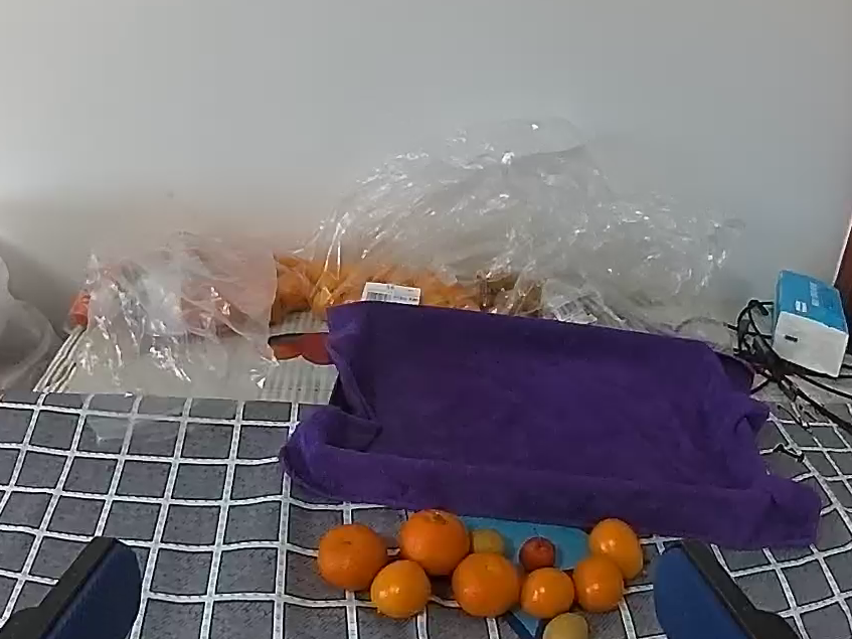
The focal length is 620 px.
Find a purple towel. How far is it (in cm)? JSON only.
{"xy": [528, 420], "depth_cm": 48.7}
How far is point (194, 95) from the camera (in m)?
0.574
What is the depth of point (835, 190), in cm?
63.9
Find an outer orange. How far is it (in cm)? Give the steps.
Location: (434, 537)
Edge pixels: (406, 519), (462, 558)
Span in the image = √((462 − 406)² + (558 − 519)²) = 68 px
Real span ≈ 4.0 cm
Depth = focal length × real span ÷ span in the image = 620 × 4.0 ÷ 68 = 36.5 cm
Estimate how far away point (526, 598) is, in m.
0.333
